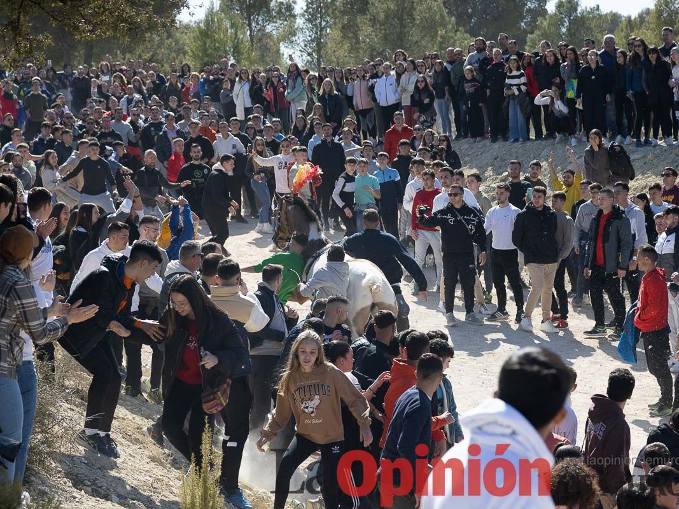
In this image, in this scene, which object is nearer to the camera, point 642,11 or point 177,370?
point 177,370

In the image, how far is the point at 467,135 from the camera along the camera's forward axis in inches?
876

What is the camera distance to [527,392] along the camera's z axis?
2618 millimetres

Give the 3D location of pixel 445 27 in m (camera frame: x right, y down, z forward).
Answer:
(4.94, -10.57, 41.73)

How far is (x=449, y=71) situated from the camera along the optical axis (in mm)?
21005

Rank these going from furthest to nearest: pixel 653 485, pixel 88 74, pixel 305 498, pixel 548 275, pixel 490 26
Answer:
pixel 490 26
pixel 88 74
pixel 548 275
pixel 305 498
pixel 653 485

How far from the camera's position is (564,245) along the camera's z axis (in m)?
12.8

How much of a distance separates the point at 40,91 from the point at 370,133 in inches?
341

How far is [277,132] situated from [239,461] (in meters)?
13.8

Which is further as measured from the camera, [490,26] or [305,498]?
[490,26]

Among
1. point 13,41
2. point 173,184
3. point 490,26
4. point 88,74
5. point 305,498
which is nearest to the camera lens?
point 305,498

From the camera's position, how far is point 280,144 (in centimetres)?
1792

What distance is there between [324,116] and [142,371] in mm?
12397

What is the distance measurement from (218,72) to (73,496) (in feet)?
72.2

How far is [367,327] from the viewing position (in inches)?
319

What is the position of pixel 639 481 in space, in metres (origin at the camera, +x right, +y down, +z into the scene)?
(1.88, 1.42, 5.64)

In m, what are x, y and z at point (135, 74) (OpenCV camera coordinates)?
(-6.65, -5.85, 29.21)

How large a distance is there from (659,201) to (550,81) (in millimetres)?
6712

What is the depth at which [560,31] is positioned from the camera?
4874 centimetres

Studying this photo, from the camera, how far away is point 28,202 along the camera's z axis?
25.1 feet

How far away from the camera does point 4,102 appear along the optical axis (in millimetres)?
24062

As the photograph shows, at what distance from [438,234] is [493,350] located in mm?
2631
